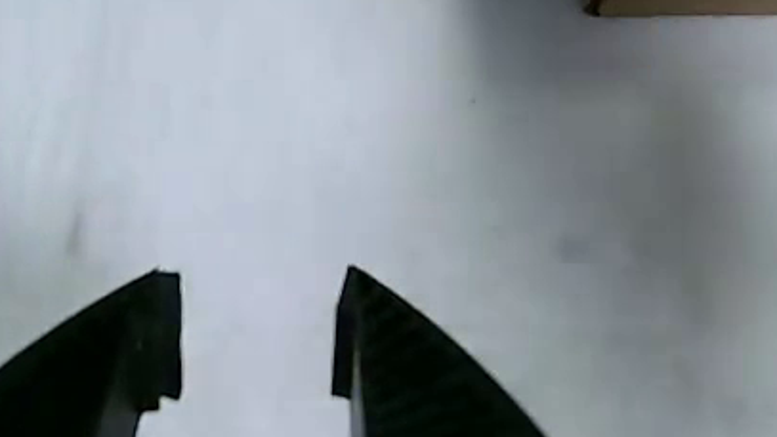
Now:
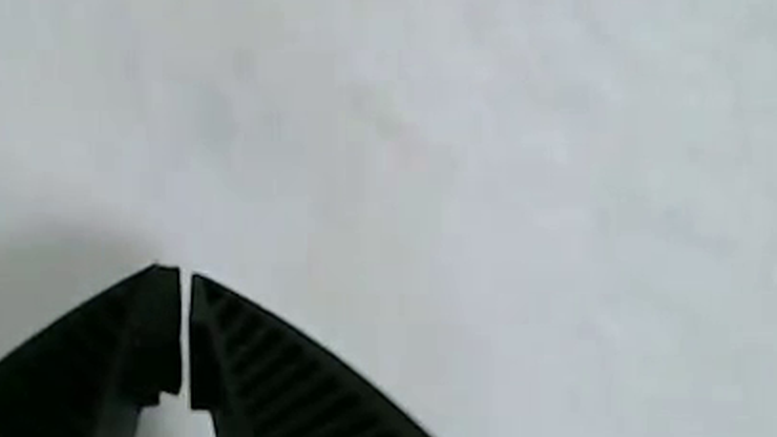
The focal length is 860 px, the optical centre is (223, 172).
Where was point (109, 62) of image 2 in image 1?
out of view
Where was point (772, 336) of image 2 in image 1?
out of view
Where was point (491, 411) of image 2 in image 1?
out of view
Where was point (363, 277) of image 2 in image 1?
out of view
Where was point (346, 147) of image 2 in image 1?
out of view
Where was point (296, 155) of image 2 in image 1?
out of view
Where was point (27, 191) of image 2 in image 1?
out of view
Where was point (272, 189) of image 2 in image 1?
out of view
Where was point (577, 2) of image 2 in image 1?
out of view
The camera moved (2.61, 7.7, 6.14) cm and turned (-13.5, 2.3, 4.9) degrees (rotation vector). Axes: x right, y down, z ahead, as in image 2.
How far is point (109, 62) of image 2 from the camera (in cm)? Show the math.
In image 1: out of view, so can't triangulate
Estimated depth ≈ 14.4 cm
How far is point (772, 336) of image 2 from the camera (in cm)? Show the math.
In image 1: out of view, so can't triangulate
Estimated depth ≈ 13.1 cm
